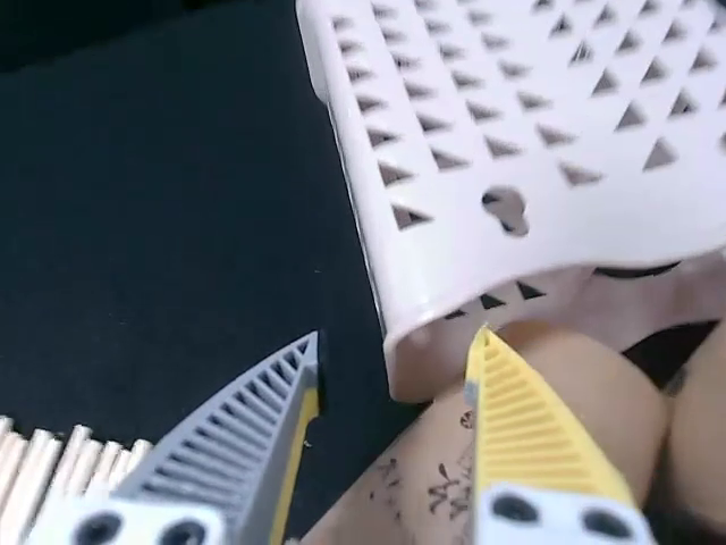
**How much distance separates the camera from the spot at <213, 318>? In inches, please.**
Maybe 8.4 in.

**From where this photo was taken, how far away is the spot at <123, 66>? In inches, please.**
The camera is 11.9 in from the spot at <123, 66>.

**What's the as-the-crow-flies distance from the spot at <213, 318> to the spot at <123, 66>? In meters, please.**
Estimated: 0.181 m.

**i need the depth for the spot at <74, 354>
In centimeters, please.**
Around 21.1 cm.

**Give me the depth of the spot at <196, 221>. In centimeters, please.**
Maybe 23.9 cm.

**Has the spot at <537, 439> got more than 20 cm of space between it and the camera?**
no

